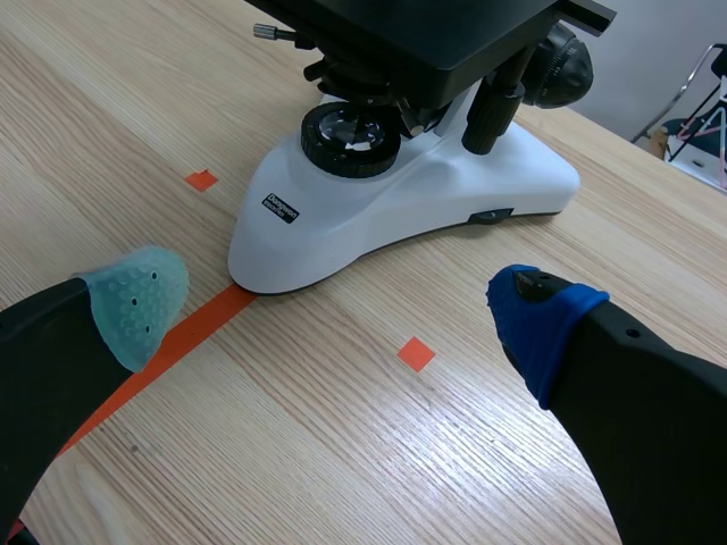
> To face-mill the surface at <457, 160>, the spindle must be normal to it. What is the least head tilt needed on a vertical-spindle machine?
29 deg
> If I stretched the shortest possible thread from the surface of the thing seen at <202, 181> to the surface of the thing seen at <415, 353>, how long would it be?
20 centimeters
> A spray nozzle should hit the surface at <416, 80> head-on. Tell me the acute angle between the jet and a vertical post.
88 deg
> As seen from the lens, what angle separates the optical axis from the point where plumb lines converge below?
37 deg
